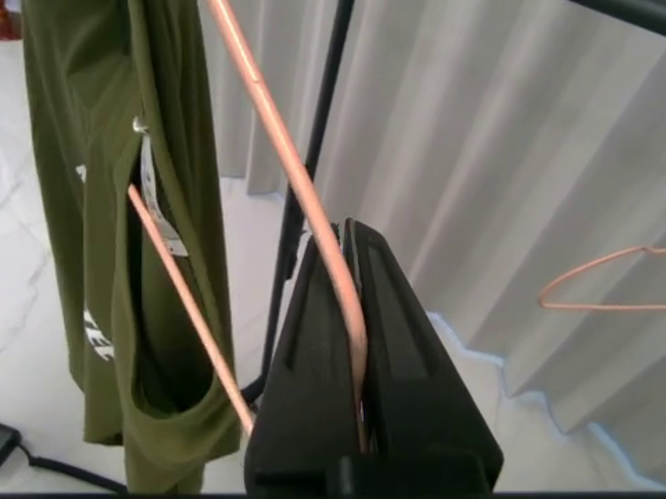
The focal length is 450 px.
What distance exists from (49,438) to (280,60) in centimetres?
124.9

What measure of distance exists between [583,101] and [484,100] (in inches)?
8.63

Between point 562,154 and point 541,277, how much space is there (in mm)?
342

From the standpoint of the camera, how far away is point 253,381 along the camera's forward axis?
125.0 centimetres

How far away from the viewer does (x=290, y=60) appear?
1.414 meters

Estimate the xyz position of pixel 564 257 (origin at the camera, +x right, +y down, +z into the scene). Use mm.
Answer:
(590, 20, 1179)

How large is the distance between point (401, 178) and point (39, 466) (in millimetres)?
1214

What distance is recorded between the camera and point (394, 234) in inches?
58.86

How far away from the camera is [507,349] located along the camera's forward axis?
56.72 inches

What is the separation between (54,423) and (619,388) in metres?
1.457

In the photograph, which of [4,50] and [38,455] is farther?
[4,50]

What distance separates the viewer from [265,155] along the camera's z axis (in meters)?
1.657

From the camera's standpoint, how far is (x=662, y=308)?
1.056 metres

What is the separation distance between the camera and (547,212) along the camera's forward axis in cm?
113.9

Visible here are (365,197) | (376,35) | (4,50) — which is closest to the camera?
(376,35)

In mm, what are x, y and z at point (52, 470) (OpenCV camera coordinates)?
(-648, 510, 972)

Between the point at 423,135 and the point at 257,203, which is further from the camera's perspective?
the point at 257,203

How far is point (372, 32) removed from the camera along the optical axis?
47.09 inches

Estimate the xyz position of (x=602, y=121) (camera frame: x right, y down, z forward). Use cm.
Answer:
(58.4, -27.9, 99.9)

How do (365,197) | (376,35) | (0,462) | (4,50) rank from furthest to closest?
(4,50), (365,197), (376,35), (0,462)

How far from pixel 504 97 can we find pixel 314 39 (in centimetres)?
58.1

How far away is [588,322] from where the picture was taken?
47.15 inches

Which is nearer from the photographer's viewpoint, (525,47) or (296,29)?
(525,47)
